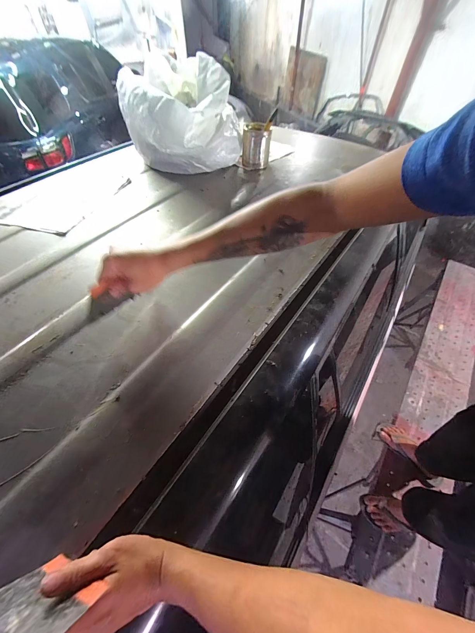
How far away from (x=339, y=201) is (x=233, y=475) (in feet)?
1.331

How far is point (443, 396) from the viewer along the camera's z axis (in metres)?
1.171

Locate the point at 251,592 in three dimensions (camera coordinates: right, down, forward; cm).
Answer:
(1.2, 22.5, 20.1)

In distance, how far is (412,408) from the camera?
1.143 meters

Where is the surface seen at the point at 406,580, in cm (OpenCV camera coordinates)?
(55.8, 87.5, 81.5)

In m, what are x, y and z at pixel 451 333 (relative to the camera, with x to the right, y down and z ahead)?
(1.210, 0.097, 1.393)

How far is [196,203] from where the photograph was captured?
0.729 meters

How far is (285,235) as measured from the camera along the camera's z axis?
1.110 feet

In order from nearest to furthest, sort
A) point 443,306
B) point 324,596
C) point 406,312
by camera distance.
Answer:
1. point 324,596
2. point 443,306
3. point 406,312

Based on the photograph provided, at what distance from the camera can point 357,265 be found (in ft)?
2.063

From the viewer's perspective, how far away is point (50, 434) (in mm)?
355

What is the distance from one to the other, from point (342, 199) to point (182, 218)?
49.7cm

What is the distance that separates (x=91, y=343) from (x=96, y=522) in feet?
0.844

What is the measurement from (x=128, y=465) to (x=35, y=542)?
0.384 feet

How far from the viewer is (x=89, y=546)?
294 millimetres

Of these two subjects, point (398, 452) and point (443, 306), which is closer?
point (398, 452)

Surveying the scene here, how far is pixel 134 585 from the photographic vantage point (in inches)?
9.47

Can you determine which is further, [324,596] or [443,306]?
[443,306]

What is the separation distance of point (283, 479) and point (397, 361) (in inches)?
75.53

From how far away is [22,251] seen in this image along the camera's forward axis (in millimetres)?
582

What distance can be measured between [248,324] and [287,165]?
2.424 ft

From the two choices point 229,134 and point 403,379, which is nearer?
point 229,134

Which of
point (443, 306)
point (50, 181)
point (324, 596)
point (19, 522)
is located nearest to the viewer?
point (324, 596)
